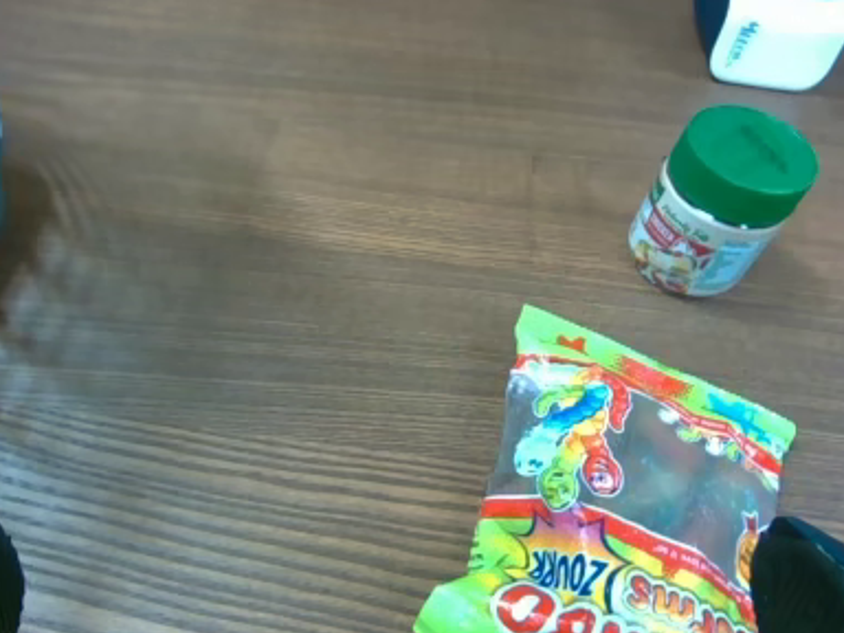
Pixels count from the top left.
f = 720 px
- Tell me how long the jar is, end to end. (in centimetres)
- 10.2 cm
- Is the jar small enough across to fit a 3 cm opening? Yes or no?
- no
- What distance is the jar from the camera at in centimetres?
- 33.7 cm
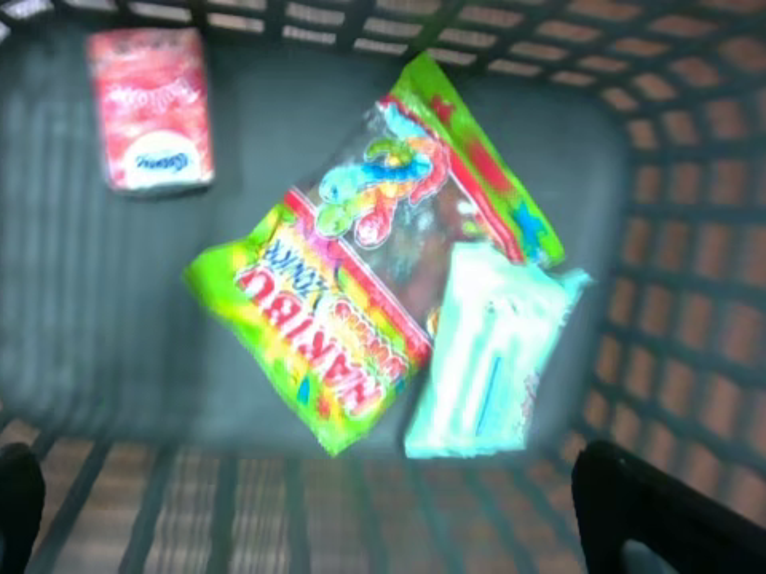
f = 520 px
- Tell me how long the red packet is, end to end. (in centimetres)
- 7.6 cm
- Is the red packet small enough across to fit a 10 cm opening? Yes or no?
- yes
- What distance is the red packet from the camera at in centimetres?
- 24.7 cm
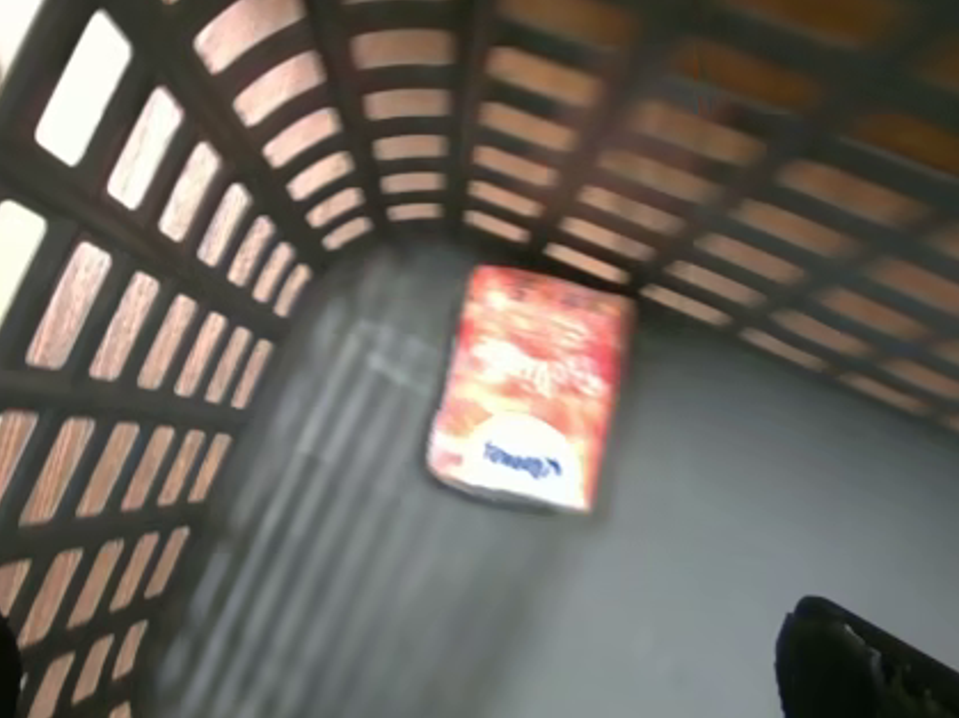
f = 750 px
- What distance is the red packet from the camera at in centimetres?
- 24.9 cm
